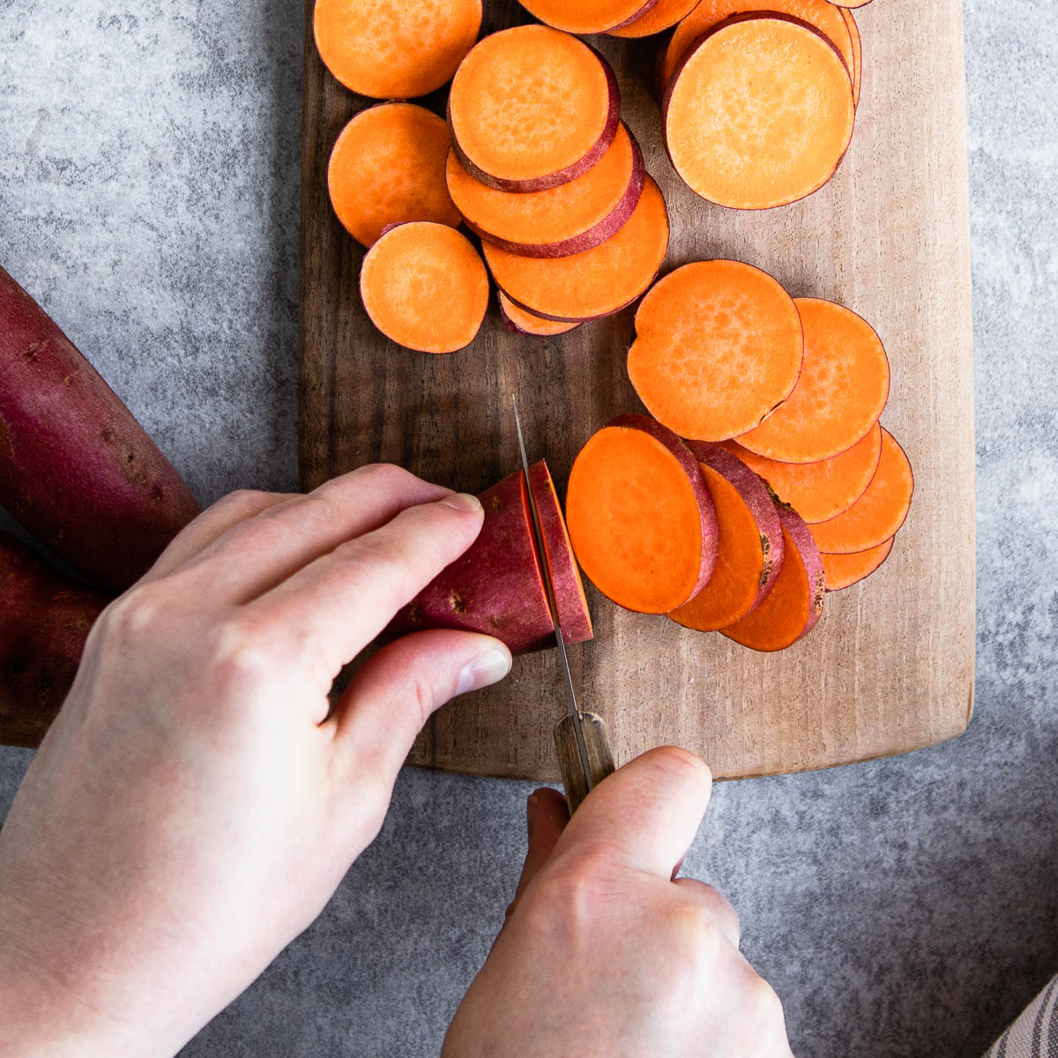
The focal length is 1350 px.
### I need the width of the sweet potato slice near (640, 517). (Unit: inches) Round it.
2

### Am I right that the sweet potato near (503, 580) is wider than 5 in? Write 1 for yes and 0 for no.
0

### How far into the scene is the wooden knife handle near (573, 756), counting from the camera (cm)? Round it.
41

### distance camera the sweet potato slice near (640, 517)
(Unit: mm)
444

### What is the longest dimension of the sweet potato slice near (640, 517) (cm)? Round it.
7

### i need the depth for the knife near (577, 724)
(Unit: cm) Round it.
41

